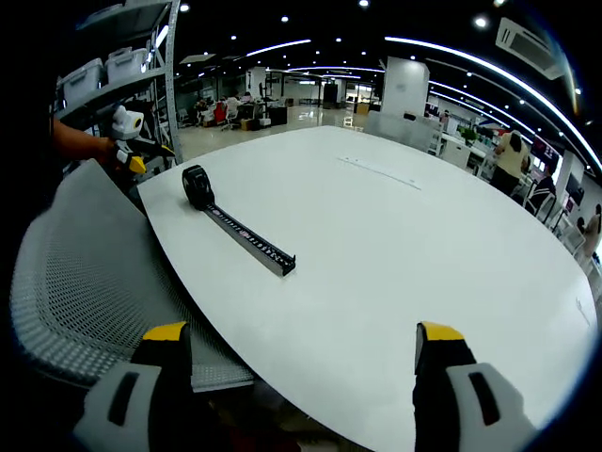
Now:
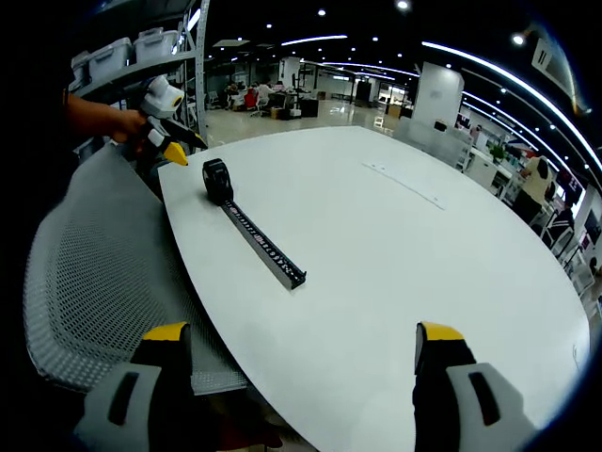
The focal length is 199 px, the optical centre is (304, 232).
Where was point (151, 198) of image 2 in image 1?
[135, 212]
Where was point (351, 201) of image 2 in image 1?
[329, 191]
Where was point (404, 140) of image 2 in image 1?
[376, 134]
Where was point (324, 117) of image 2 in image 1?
[294, 123]
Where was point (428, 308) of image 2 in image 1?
[422, 278]
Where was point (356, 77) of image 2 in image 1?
[322, 80]
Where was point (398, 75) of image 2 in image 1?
[363, 73]
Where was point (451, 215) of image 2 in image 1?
[429, 194]
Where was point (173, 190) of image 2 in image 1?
[154, 202]
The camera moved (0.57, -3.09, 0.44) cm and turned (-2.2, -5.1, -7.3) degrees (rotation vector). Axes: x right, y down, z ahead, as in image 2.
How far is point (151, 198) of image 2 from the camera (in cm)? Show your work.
In image 1: (135, 212)
Lens distortion: too large to triangulate
Depth ≈ 35.4 cm
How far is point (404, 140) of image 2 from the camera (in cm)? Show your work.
In image 1: (376, 134)
Lens distortion: too large to triangulate
Depth ≈ 104.9 cm
